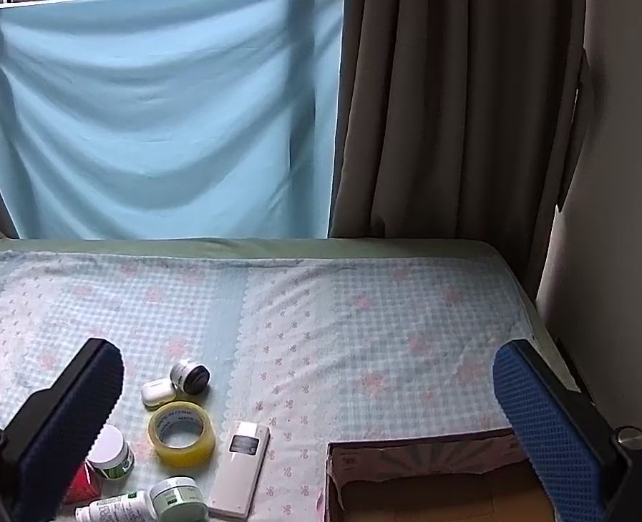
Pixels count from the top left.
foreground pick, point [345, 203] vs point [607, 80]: Point [607, 80].
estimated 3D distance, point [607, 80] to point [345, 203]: 26.7 inches.
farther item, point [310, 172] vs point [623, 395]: Point [310, 172].
